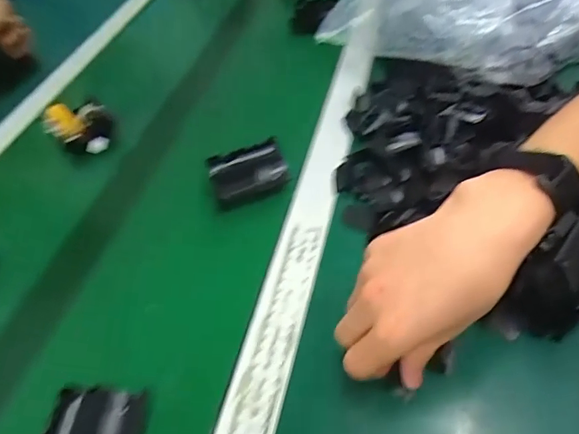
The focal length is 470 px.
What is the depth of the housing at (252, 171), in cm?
49.9
